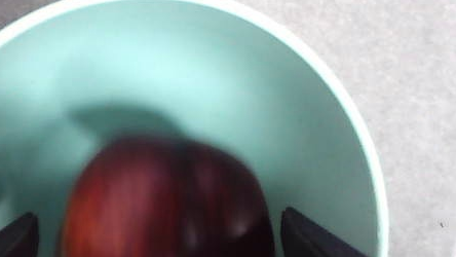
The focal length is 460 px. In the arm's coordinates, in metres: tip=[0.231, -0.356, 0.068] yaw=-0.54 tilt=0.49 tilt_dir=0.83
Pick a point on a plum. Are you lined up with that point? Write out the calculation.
Plum: at (164, 256)
Where the gripper would land: (165, 223)
Offset right in the picture ≈ -0.003 m
Offset up in the picture ≈ -0.005 m
Picture right, in the arm's axes = (cos(yaw), sin(yaw)) = (cos(-0.54), sin(-0.54)) = (0.858, -0.514)
Picture up, in the arm's axes = (-sin(yaw), cos(yaw)) = (0.514, 0.858)
Move = offset right × picture right + offset up × picture up = -0.003 × (0.858, -0.514) + (-0.005) × (0.514, 0.858) = (-0.005, -0.003) m
New position = tip + move = (0.231, -0.356) + (-0.005, -0.003) = (0.226, -0.359) m
Length of the move = √((-0.005)² + (-0.003)²) = 0.006 m
Lined up (within 0.02 m)? 0.006 < 0.02, so yes
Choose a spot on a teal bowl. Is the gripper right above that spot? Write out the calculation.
Teal bowl: at (133, 38)
Where the gripper would land: (165, 223)
Offset right in the picture ≈ -0.009 m
Offset up in the picture ≈ 0.052 m
Picture right, in the arm's axes = (cos(yaw), sin(yaw)) = (cos(-0.54), sin(-0.54)) = (0.858, -0.514)
Picture up, in the arm's axes = (-sin(yaw), cos(yaw)) = (0.514, 0.858)
Move = offset right × picture right + offset up × picture up = -0.009 × (0.858, -0.514) + 0.052 × (0.514, 0.858) = (0.019, 0.049) m
New position = tip + move = (0.231, -0.356) + (0.019, 0.049) = (0.250, -0.307) m
Length of the move = √(0.019² + 0.049²) = 0.053 m
Lined up (within 0.02 m)? 0.053 ≥ 0.02, so no
